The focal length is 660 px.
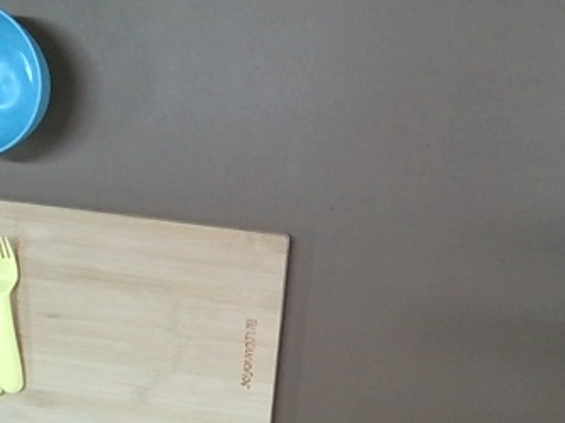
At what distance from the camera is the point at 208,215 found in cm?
63.2

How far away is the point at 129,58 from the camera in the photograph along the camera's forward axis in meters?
0.63

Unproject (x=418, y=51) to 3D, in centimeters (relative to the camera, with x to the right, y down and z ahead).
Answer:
(12.3, -14.3, 58.7)

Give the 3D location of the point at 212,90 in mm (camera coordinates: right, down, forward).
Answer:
(-63, -111, 619)

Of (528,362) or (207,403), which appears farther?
(207,403)

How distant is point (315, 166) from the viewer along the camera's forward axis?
2.010 feet

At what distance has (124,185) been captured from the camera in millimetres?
641

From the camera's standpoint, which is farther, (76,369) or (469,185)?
(76,369)

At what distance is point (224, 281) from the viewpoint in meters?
0.63

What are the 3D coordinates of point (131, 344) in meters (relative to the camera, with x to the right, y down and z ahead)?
(-0.146, 0.130, 0.650)

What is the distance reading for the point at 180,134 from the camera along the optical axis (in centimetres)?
62.8

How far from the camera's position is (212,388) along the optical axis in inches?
25.30

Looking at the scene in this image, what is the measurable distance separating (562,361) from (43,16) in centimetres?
58.5

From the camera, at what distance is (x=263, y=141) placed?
24.30 inches

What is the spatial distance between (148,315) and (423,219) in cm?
28.0

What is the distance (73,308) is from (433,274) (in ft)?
1.15

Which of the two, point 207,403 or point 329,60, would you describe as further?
point 207,403

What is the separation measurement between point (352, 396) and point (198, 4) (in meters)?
0.40

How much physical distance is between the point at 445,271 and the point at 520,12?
242 mm

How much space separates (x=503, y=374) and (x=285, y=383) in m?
0.21

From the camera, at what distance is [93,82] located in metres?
0.64
